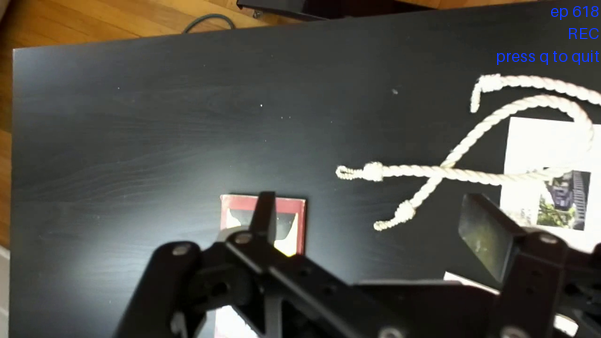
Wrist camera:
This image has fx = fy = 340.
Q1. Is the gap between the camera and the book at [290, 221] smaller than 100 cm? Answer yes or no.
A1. yes

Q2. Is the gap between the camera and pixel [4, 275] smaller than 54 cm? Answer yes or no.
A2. no

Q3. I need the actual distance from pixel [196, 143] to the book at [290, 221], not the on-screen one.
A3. 16.5 cm

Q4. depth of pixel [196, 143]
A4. 46.3 cm

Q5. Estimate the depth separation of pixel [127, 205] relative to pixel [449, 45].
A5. 7.6 cm

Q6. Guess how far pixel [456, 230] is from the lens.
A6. 39.5 cm

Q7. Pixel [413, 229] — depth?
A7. 40.5 cm

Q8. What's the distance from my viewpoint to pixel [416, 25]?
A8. 41.1 cm

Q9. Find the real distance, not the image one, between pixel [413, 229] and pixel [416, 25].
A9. 24.2 cm

